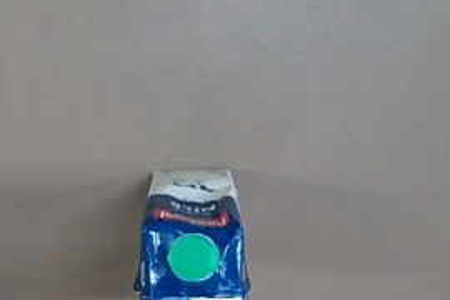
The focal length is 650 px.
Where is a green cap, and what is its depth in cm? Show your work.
Pixel: (192, 254)
Edge pixels: (167, 257), (219, 257)
Size in the image = 219 - 167 = 52 px
Physical size: about 3.5 cm
Distance = focal length * physical size / size in the image = 650 * 3.5 / 52 = 43.8 cm
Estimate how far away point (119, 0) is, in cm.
59.7
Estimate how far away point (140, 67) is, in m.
0.61
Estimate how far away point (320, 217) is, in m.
0.63
